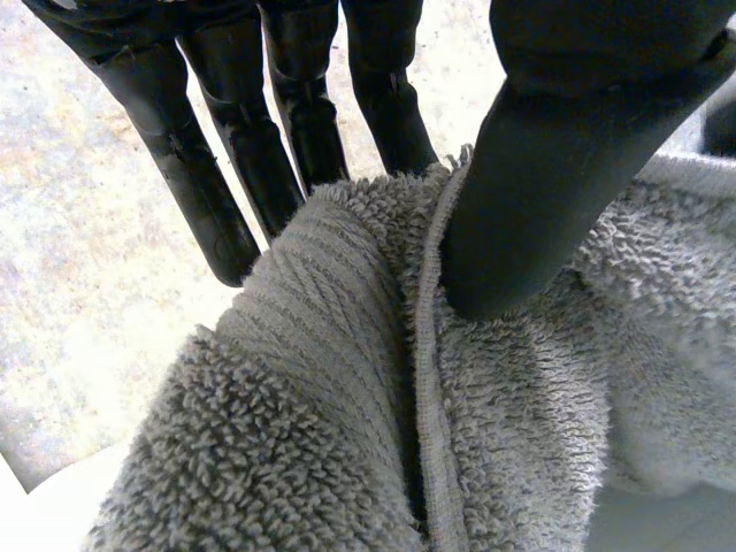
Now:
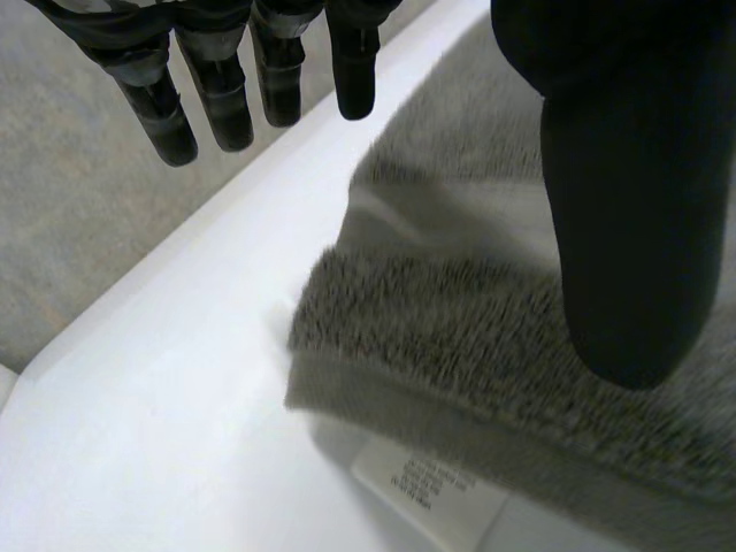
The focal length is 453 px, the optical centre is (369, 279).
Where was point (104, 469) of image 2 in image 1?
out of view
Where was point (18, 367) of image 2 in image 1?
[29, 483]
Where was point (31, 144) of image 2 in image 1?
[139, 291]
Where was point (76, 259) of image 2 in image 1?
[129, 396]
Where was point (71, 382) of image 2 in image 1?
out of view
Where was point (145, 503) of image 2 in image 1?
out of view
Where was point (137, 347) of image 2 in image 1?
out of view
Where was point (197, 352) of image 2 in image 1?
out of view
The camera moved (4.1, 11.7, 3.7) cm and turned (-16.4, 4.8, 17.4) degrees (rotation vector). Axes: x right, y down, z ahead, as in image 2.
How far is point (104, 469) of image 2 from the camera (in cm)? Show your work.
Match in image 1: out of view, so can't triangulate
Depth by eye ≈ 25.3 cm
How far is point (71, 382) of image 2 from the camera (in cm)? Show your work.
Match in image 1: out of view, so can't triangulate
Depth by eye ≈ 40.5 cm
